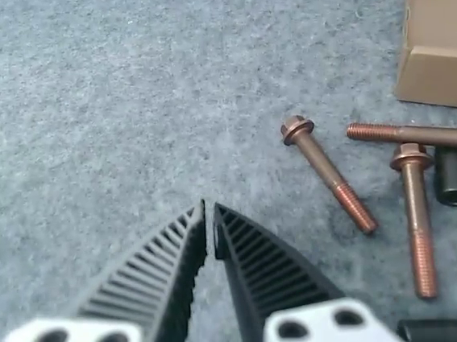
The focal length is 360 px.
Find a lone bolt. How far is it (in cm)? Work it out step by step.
Position in the image: (329, 172)
Edges: (287, 119), (371, 214)
Span in the image = sqrt((371 - 287)^2 + (214 - 119)^2) = 127 px
True span: about 6.4 cm
Depth = focal length * true span / span in the image = 360 * 6.4 / 127 = 18.1 cm
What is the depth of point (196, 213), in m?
0.12
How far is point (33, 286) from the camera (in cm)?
18.3
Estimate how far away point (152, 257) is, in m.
0.10
